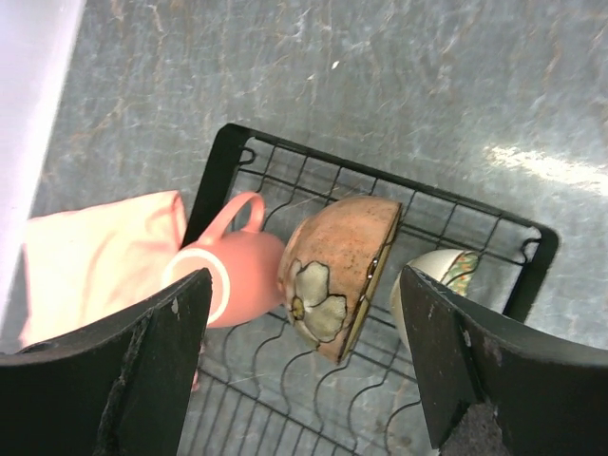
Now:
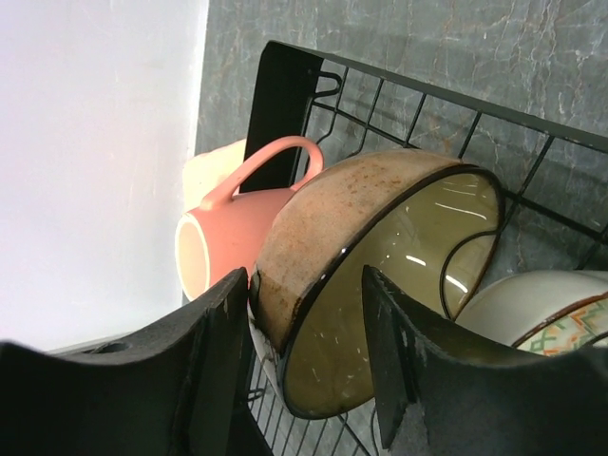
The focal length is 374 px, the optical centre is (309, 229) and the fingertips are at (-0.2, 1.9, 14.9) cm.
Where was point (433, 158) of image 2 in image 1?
[389, 199]
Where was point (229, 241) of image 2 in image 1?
[238, 269]
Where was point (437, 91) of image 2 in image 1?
[353, 165]
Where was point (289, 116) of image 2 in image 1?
[224, 177]
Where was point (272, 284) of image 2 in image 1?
[343, 265]
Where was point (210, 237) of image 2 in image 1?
[226, 264]
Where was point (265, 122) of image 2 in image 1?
[212, 180]
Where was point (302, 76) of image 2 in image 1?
[235, 149]
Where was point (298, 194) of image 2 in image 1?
[328, 219]
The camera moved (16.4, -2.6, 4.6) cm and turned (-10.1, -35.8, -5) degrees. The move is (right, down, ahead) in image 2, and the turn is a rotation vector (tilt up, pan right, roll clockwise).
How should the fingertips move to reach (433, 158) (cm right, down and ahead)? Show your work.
Match in image 1: (389, 199)
Lens distortion: small
With the camera's turn undone = (389, 199) rotated by (10.1, 35.8, 5) degrees = (743, 122)
Shift in x = 743 - 433 = 310 px
Pixels from centre = 743 - 309 = 434 px
Depth = (focal length × move right - pixels from centre × move ahead) / shift = (374 × 16.4 - 434 × 4.6) / 310 = (6133.6 - 1996.4) / 310 = 4137.2 / 310 = 13.3 cm
Right of the camera = (x - centre x) × depth / focal length = (433 - 309) × 13.3 / 374 = 4.4 cm
Down from the camera = (y - centre y) × depth / focal length = (158 - 229) × 13.3 / 374 = -2.5 cm
Offset = (right, down, depth) - fingertips = (4.4, -2.5, 13.3) - (-0.2, 1.9, 14.9) = (4.6, -4.4, -1.6) cm
Between the fingers? no
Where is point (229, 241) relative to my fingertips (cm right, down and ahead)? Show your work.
Match in image 1: (238, 269)
Lens distortion: small
With the camera's turn undone = (238, 269) rotated by (10.1, 35.8, 5) degrees = (484, 206)
Shift in x = 484 - 229 = 255 px
Pixels from centre = 484 - 309 = 175 px
Depth = (focal length × move right - pixels from centre × move ahead) / shift = (374 × 16.4 - 175 × 4.6) / 255 = (6133.6 - 805) / 255 = 5328.6 / 255 = 20.9 cm
Right of the camera = (x - centre x) × depth / focal length = (229 - 309) × 20.9 / 374 = -4.5 cm
Down from the camera = (y - centre y) × depth / focal length = (241 - 229) × 20.9 / 374 = 0.7 cm
Offset = (right, down, depth) - fingertips = (-4.5, 0.7, 20.9) - (-0.2, 1.9, 14.9) = (-4.3, -1.2, 6.0) cm
Between the fingers? no
